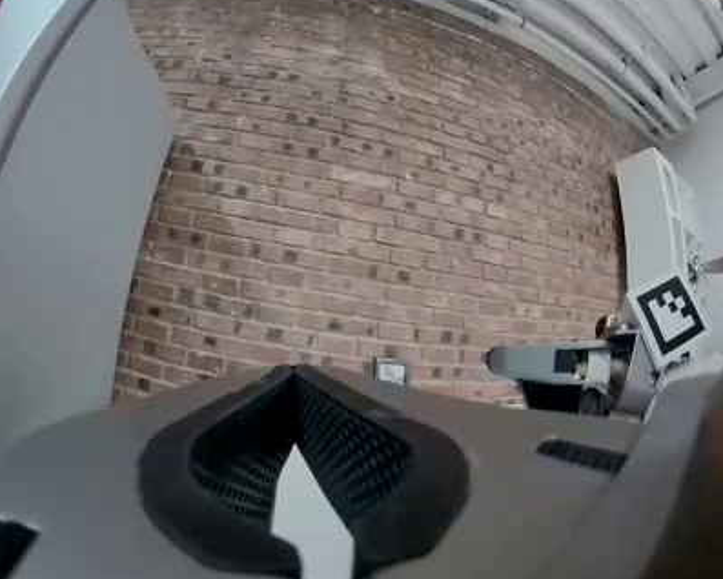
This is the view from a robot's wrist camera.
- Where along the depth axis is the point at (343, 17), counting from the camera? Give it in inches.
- 33.6in
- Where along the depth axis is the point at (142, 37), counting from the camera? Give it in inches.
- 23.1in
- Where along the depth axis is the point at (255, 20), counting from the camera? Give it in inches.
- 29.0in
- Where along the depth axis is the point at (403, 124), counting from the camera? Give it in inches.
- 36.1in
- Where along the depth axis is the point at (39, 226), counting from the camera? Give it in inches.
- 9.2in
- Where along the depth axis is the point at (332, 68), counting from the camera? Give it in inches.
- 32.9in
